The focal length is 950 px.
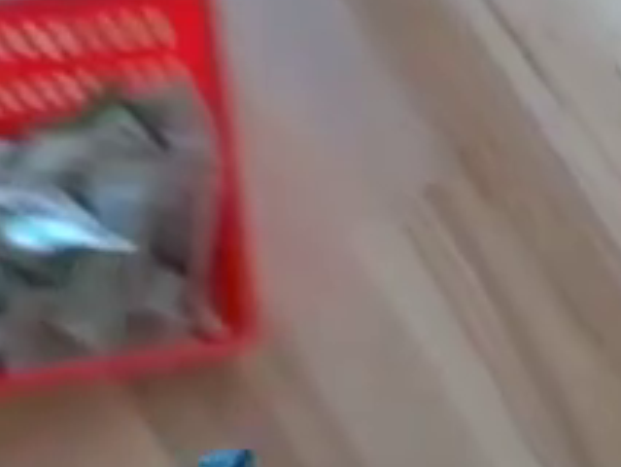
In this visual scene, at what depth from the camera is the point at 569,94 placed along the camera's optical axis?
33.0cm

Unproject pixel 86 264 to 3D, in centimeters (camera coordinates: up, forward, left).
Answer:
(-1.0, 30.3, 6.6)

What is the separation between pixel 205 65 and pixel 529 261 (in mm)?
122

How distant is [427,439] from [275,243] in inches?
3.25

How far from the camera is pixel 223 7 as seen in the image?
1.152ft

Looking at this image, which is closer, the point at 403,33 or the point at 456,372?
the point at 456,372

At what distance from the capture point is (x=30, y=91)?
0.33 m

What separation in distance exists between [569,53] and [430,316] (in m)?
0.11

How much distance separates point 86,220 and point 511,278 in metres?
0.14

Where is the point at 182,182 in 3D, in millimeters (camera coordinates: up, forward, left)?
(15, 314, 39)

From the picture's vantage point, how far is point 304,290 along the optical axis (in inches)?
12.59

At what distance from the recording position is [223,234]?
1.023 feet

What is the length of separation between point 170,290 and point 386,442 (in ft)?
0.27

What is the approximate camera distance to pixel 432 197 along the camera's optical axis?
325mm

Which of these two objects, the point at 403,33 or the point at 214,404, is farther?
the point at 403,33

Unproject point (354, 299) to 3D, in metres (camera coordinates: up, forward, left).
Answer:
(-0.022, 0.317, -0.016)

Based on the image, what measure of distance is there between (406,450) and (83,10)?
0.544 ft

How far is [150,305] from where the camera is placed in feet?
0.99

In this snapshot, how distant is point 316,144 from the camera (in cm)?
33.4

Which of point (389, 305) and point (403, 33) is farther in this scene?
point (403, 33)

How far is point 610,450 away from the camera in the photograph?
29.4cm
